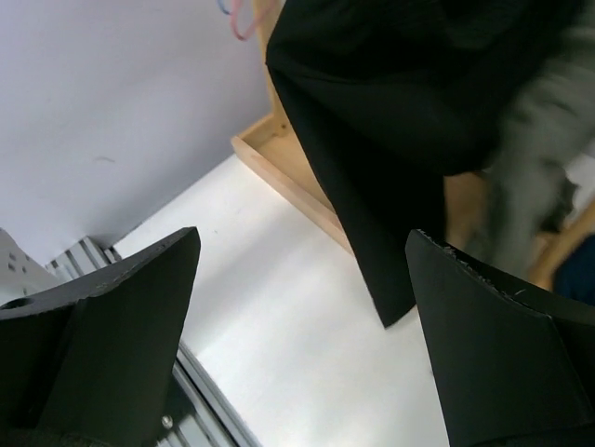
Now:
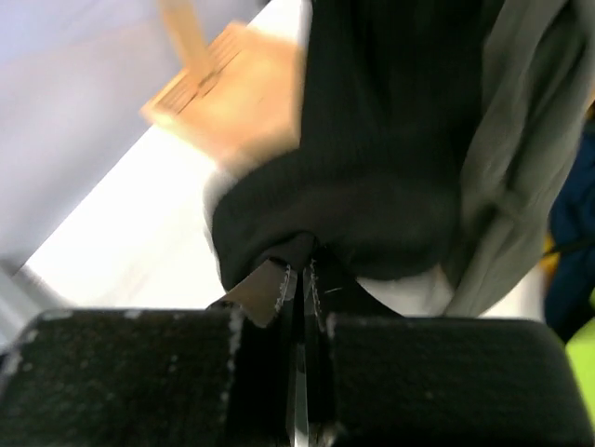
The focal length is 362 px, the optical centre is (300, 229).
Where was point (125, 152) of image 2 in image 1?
[214, 164]
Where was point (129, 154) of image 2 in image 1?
[217, 166]
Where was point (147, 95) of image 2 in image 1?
[241, 121]
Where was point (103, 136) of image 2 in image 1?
[200, 149]
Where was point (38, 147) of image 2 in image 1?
[152, 152]
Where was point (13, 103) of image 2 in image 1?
[144, 117]
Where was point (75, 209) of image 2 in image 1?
[166, 204]
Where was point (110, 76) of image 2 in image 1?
[216, 103]
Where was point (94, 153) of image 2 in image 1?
[190, 162]
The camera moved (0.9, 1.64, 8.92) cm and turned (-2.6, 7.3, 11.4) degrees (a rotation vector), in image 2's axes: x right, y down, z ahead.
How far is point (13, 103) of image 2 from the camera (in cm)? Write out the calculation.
Match in image 1: (144, 117)
Lens distortion: too large to triangulate
Depth ≈ 48.8 cm
